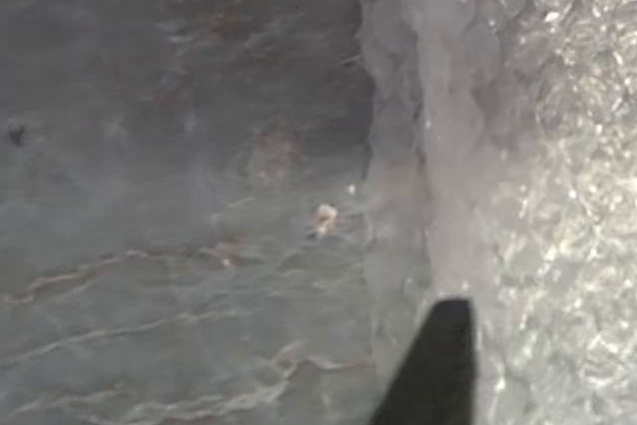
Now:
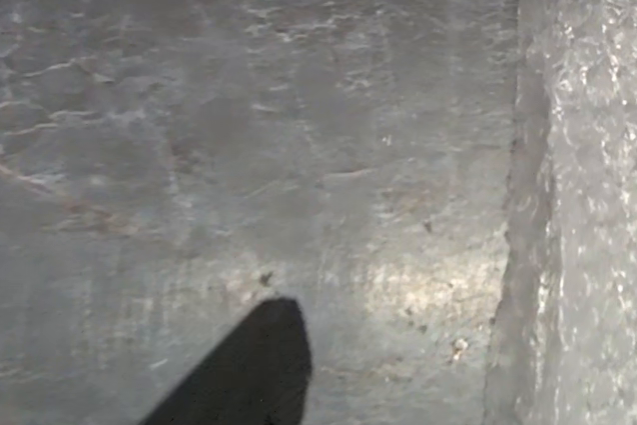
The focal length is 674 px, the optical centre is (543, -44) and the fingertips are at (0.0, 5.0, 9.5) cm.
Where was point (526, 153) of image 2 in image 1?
out of view
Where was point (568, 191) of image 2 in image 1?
out of view
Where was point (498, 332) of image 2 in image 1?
[375, 193]
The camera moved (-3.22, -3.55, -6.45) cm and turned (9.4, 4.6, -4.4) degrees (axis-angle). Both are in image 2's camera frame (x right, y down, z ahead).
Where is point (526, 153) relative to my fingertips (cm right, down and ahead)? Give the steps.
Match in image 1: out of view, so can't triangulate
Depth ≈ 17.5 cm
Right of the camera ≈ -0.4 cm
Down from the camera ≈ 4.8 cm
Offset = (right, down, depth) - fingertips = (-0.4, 4.8, 17.5) - (0.0, 5.0, 9.5) = (-0.4, -0.2, 8.0) cm
Between the fingers? no
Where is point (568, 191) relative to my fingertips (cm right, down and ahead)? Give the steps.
Match in image 1: out of view, so can't triangulate
Depth ≈ 17.8 cm
Right of the camera ≈ 0.7 cm
Down from the camera ≈ 5.8 cm
Offset = (right, down, depth) - fingertips = (0.7, 5.8, 17.8) - (0.0, 5.0, 9.5) = (0.7, 0.8, 8.3) cm
Between the fingers? no
